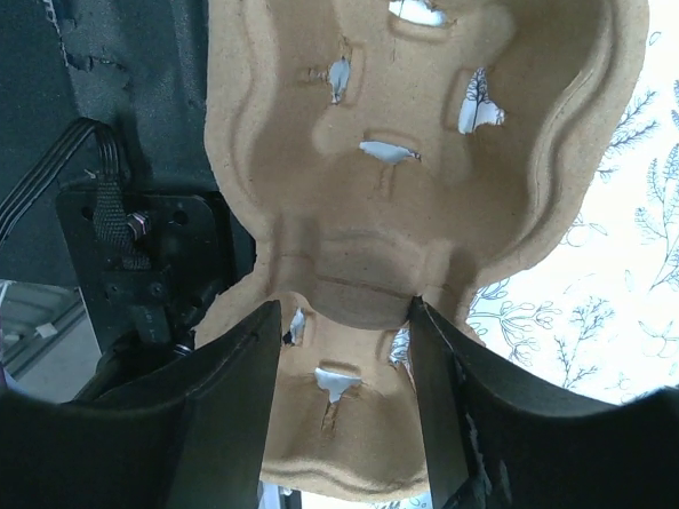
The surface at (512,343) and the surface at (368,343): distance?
roughly 6.3 cm
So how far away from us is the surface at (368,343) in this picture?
roughly 20.2 cm
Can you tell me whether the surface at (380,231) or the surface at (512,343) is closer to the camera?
the surface at (380,231)
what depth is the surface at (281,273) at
roughly 14.3 cm
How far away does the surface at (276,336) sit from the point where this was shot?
roughly 13.7 cm
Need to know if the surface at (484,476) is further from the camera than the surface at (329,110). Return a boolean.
false
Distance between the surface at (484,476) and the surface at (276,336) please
roughly 8.1 cm
